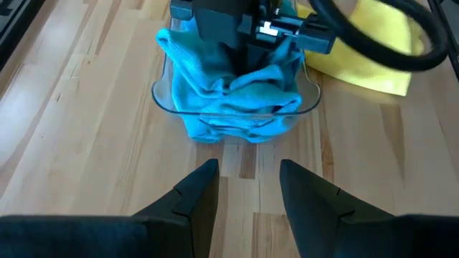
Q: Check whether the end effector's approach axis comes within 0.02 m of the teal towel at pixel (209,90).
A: Nope
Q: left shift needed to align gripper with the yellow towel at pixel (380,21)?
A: Nope
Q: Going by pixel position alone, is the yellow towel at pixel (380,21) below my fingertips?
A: Nope.
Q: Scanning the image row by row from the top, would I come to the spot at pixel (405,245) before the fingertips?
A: Nope.
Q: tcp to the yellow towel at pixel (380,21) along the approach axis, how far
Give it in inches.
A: It's 11.8 in.
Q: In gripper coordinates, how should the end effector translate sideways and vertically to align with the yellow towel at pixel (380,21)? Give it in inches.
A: Shift 8.7 in to the right and 3.7 in up.
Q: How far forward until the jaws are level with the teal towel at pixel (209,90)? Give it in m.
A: Approximately 0.150 m.
